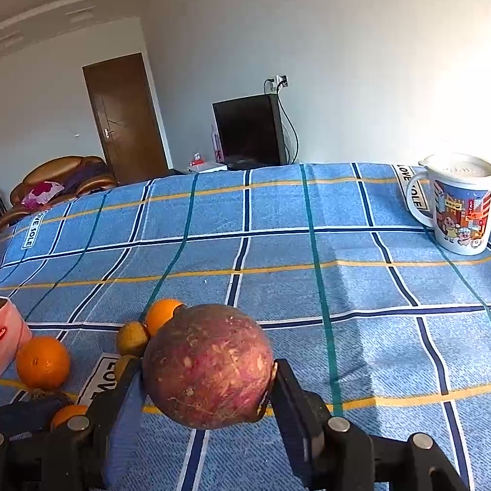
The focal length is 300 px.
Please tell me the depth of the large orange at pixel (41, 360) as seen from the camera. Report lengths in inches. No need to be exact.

8 inches.

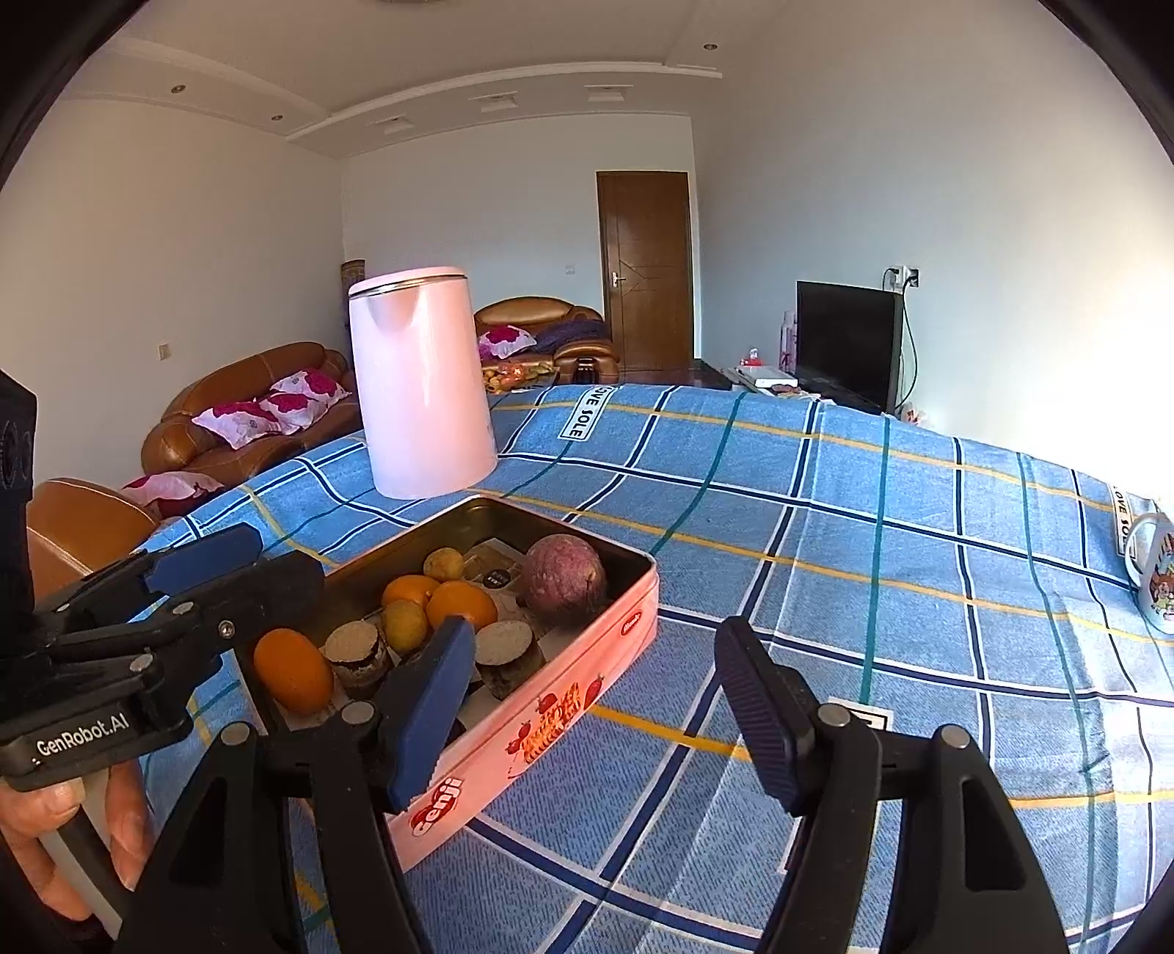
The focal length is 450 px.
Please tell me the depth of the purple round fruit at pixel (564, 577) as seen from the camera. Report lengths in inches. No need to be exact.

9 inches.

